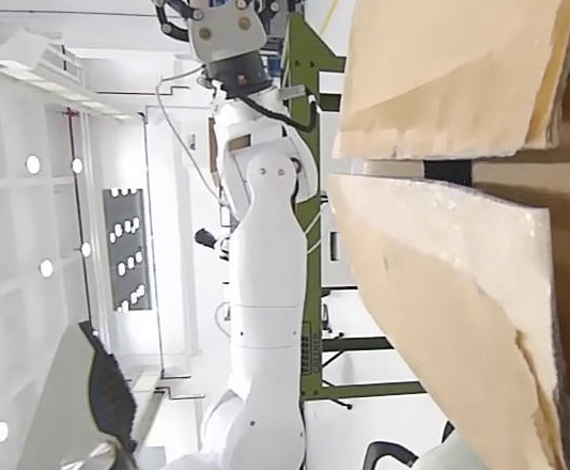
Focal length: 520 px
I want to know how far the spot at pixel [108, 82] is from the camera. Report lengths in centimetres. 690.2 centimetres
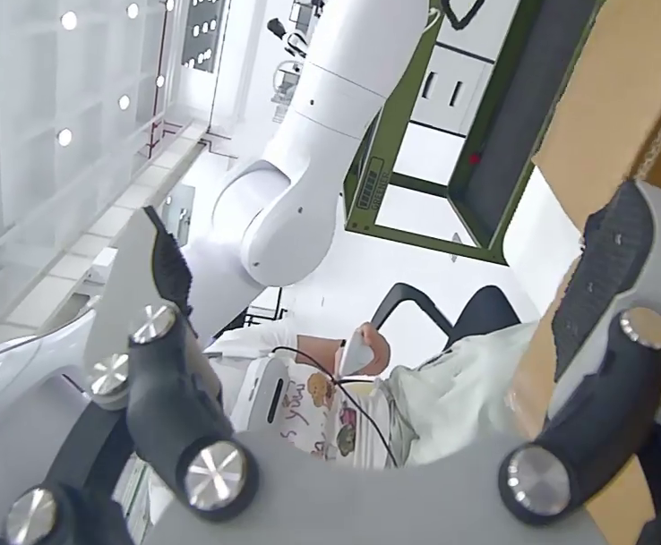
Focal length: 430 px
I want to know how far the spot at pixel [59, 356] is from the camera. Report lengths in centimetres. 40.1 centimetres
